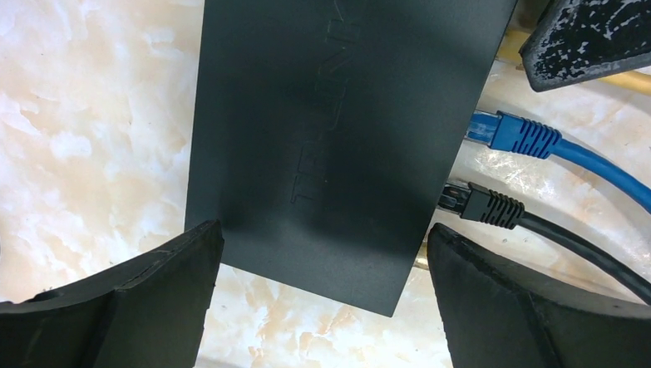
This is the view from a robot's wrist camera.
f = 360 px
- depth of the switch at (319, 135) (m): 0.13
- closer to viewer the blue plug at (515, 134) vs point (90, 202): blue plug at (515, 134)
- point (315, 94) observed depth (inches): 5
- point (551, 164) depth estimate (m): 0.15
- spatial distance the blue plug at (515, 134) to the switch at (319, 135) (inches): 3
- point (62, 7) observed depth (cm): 16
